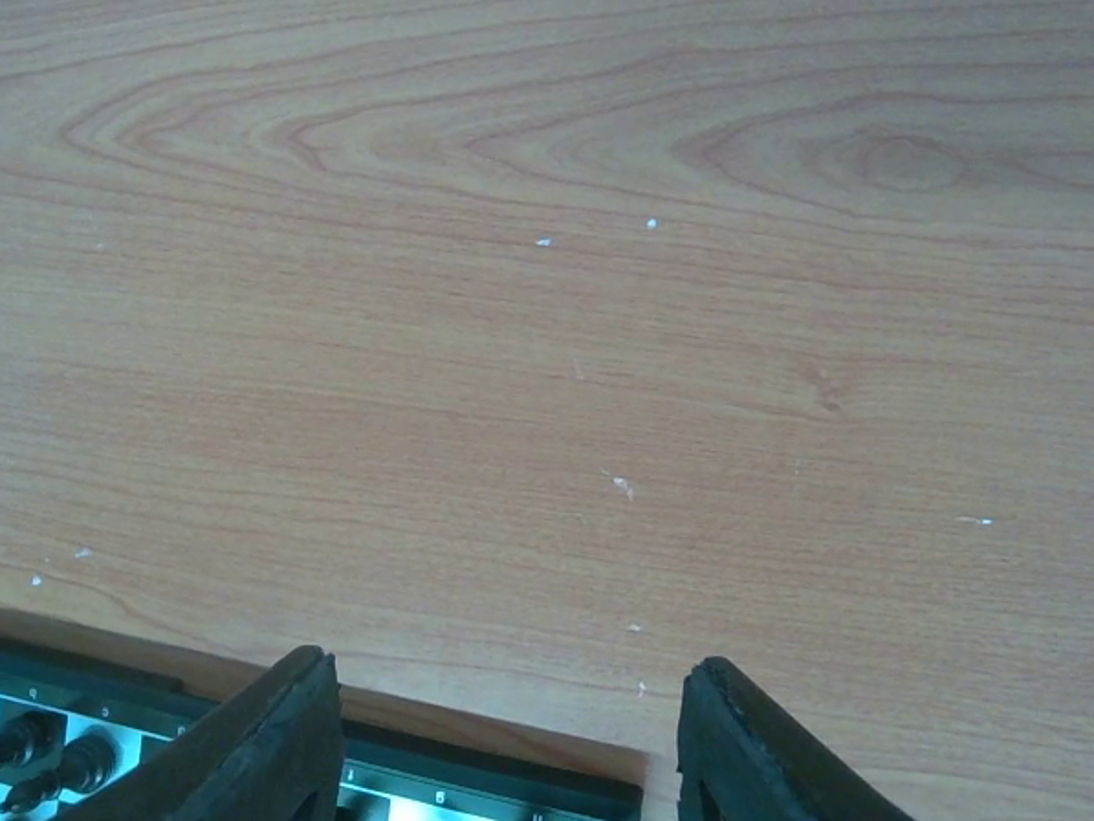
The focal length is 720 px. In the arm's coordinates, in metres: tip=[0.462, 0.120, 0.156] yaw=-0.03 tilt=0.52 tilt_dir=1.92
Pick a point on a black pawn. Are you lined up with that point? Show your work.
Black pawn: at (87, 768)
Spot straight below the gripper: (610, 558)
Offset right in the picture ≈ -0.177 m
Offset up in the picture ≈ -0.076 m
Picture right, in the arm's axes = (cos(yaw), sin(yaw)) = (cos(-0.03), sin(-0.03)) = (1.000, -0.030)
Picture up, in the arm's axes = (-sin(yaw), cos(yaw)) = (0.030, 1.000)
Move = offset right × picture right + offset up × picture up = -0.177 × (1.000, -0.030) + (-0.076) × (0.030, 1.000) = (-0.179, -0.071) m
Target = tip + move = (0.462, 0.120) + (-0.179, -0.071) = (0.283, 0.049) m
Distance to move = √((-0.179)² + (-0.071)²) = 0.193 m
Lined up (within 0.02 m)? 0.193 ≥ 0.02, so no
